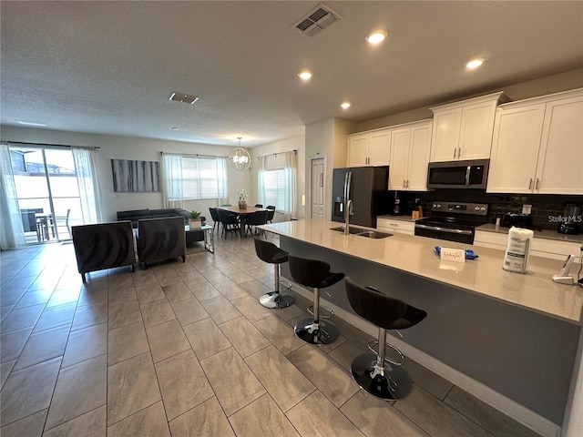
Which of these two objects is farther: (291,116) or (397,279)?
(291,116)

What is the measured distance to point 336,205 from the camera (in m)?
4.62

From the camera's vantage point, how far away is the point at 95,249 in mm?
3572

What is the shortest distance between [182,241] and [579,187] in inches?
217

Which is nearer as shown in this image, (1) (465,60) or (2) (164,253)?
(1) (465,60)

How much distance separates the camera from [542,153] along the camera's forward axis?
260 cm

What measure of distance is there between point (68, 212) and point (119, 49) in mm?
5817

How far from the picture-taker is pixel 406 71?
262 cm

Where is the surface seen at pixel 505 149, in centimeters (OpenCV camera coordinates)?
(266, -86, 285)

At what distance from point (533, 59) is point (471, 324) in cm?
277

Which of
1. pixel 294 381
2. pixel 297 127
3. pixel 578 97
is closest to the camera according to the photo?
pixel 294 381

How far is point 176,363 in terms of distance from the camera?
1946 mm

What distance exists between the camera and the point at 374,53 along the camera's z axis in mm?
2258

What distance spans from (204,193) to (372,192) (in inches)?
237

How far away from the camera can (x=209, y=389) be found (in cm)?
170

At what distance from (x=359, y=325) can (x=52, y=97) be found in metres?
5.28

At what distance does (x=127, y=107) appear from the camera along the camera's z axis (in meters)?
3.92

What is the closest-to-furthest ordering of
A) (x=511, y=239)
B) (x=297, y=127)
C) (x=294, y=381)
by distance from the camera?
(x=511, y=239) < (x=294, y=381) < (x=297, y=127)

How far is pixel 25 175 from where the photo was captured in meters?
5.45

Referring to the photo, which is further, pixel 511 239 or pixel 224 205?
pixel 224 205

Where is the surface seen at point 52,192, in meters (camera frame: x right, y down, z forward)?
(-6.05, -0.66, 5.79)

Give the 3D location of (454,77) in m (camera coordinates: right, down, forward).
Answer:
(1.97, -1.70, 2.77)

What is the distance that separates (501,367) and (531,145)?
2594 millimetres
